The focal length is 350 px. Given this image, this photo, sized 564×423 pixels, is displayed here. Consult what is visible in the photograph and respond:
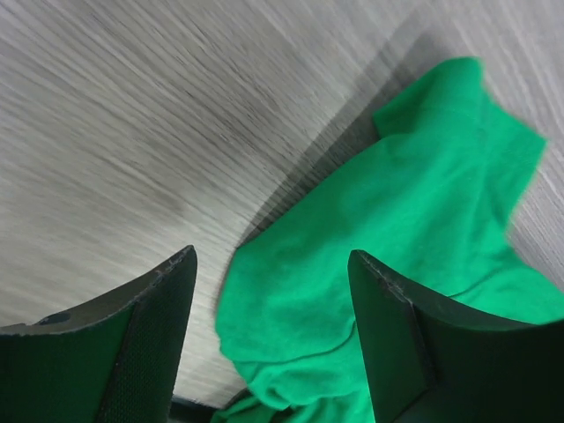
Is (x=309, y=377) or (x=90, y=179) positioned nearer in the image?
(x=90, y=179)

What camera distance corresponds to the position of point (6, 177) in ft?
0.45

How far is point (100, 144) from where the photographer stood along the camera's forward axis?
0.14m

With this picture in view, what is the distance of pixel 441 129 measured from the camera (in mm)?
136

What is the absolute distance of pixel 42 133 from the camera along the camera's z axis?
0.431 ft

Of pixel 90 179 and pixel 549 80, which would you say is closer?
pixel 90 179

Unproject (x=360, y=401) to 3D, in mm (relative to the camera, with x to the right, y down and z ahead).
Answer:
(50, 121, 221)

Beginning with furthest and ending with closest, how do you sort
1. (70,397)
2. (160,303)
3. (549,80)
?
(549,80) > (160,303) > (70,397)

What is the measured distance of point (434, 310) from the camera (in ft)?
0.27

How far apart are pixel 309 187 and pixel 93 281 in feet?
0.38

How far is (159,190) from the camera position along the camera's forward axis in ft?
0.51

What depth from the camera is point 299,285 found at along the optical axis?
164mm

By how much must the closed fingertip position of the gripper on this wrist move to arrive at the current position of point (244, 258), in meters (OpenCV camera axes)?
(-0.016, 0.004, 0.023)

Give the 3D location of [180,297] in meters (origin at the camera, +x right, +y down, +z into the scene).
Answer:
(-0.037, 0.030, 0.123)

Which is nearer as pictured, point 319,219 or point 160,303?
point 160,303

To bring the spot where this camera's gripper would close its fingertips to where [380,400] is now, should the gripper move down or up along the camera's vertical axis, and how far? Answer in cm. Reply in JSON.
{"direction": "down", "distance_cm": 4.0}

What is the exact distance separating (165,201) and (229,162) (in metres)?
0.03

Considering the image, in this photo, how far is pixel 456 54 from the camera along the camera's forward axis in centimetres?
15.5

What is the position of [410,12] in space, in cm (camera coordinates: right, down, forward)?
(5.3, -8.3, 14.1)

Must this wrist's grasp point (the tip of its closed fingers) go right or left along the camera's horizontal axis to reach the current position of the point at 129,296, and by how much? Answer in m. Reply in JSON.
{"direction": "left", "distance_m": 0.038}

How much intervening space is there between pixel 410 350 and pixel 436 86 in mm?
103

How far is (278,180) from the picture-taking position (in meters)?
0.17

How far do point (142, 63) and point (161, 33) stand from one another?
0.01 meters

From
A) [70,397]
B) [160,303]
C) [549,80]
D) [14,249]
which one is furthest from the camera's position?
[549,80]

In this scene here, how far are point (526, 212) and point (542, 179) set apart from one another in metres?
0.02

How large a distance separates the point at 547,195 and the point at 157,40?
0.24 meters

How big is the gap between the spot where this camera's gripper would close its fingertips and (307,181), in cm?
4.2
